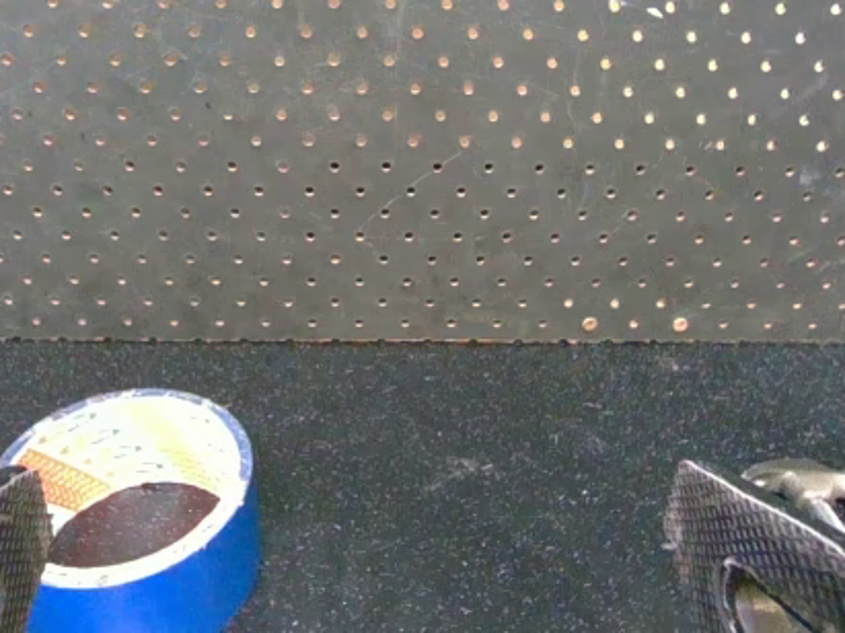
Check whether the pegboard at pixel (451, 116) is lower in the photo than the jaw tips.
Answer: No
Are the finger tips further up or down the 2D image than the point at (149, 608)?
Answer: Up
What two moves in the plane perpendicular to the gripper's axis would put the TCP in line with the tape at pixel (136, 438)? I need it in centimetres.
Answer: Left 9.5 centimetres; down 12.1 centimetres
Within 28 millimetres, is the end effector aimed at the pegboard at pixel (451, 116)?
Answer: No
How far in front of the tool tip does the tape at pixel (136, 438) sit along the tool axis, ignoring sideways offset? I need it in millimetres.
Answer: 138 millimetres
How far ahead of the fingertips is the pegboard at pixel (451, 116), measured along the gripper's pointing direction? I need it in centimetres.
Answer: 25.0 centimetres
